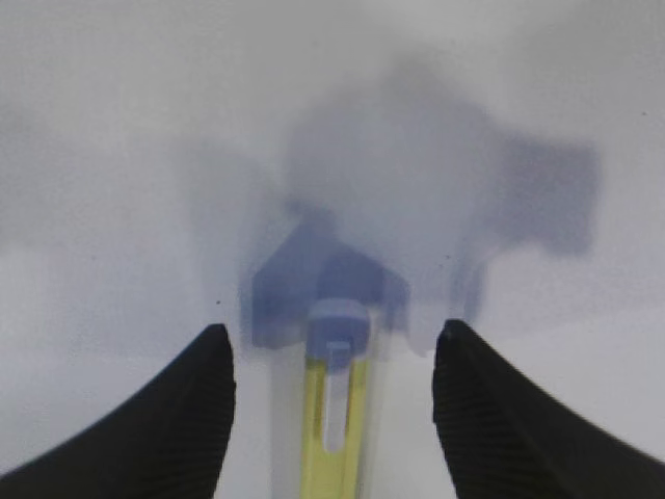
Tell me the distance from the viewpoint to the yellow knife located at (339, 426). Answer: 12.4cm
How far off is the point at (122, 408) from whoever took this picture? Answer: 8.1cm
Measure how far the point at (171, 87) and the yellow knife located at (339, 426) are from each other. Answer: 8.7cm
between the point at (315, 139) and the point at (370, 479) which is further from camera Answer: the point at (370, 479)
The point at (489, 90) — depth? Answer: 11.0cm
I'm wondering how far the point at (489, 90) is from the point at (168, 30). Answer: 6.9cm
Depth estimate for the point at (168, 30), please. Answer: 10.7cm
